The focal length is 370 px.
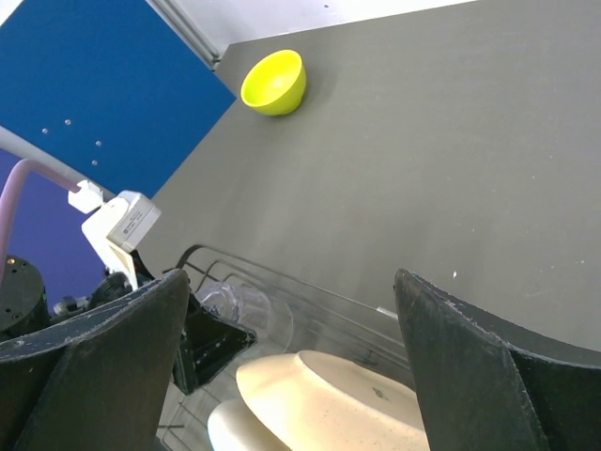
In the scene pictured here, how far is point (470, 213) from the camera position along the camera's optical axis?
391 millimetres

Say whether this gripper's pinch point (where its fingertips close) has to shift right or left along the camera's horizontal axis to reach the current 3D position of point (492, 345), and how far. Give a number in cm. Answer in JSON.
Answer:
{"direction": "right", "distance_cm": 4.4}

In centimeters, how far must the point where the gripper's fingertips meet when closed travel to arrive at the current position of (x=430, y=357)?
6.1

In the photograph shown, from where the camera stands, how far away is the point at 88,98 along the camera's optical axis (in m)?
0.574

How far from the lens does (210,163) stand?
0.656 meters

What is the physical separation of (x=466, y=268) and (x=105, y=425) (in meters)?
0.355

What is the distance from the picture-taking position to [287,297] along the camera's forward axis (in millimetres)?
458

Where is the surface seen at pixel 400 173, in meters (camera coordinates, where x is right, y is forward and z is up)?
(0.124, 0.454, 0.068)

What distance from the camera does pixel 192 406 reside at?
45.6cm

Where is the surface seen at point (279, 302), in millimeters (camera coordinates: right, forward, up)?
(-26, 461, -92)

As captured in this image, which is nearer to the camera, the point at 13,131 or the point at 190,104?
the point at 13,131

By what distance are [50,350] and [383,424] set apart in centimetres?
16.4

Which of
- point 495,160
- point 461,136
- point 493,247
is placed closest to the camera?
point 493,247

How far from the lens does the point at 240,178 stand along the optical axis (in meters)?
0.599

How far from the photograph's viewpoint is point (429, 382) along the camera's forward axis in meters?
0.111

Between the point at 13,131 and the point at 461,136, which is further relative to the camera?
the point at 13,131

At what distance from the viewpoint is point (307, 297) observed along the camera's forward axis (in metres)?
0.445

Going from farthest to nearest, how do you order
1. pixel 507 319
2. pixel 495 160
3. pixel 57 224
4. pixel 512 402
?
1. pixel 57 224
2. pixel 495 160
3. pixel 507 319
4. pixel 512 402

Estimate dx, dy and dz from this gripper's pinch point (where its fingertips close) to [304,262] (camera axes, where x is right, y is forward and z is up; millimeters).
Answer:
(9, 319, -23)

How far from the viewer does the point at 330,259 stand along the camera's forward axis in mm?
451

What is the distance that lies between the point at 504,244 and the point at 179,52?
1.875ft

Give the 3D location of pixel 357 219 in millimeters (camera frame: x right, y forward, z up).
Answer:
(70, 457, 11)

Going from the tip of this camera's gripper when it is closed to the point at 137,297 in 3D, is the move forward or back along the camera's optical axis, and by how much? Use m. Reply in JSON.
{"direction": "back", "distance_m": 0.041}

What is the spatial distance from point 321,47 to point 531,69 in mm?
345

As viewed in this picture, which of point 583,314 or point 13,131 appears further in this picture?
point 13,131

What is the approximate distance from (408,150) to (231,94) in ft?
1.273

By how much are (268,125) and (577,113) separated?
424 millimetres
